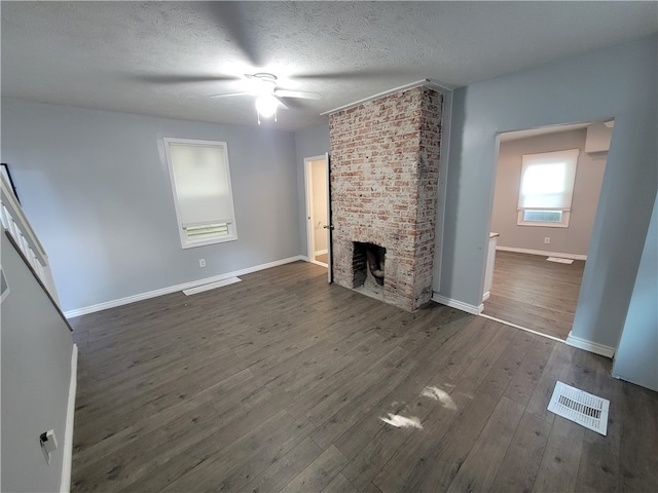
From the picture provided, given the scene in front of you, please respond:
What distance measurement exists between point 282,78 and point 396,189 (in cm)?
170

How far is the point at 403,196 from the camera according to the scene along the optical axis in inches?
122

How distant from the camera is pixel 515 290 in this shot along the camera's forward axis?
3.85 m

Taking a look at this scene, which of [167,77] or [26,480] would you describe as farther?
[167,77]

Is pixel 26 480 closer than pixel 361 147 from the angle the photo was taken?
Yes

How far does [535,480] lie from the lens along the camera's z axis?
4.70 feet

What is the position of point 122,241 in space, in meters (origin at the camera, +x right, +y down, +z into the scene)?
(-2.90, -0.07, 3.65)

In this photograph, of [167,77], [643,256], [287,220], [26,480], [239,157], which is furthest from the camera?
[287,220]

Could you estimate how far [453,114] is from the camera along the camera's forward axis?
9.78 feet

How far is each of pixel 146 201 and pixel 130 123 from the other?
1041mm

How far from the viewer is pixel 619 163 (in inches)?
83.1

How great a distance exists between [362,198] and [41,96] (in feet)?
12.1

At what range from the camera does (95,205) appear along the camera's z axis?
339 cm

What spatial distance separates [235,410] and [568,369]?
2786mm

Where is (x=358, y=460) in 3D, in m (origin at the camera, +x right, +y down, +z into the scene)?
(0.18, 1.29, 1.56)

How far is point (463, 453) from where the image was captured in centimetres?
158

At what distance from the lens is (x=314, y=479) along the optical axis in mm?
1468

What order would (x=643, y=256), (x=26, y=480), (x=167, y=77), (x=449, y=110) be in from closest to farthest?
(x=26, y=480), (x=643, y=256), (x=167, y=77), (x=449, y=110)

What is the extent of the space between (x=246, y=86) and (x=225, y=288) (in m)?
2.94

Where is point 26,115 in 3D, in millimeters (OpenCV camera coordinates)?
(-3355, -1453, 2873)

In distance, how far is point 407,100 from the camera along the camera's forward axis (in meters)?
2.86

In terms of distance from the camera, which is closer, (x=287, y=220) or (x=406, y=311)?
(x=406, y=311)

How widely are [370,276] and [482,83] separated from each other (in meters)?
2.85
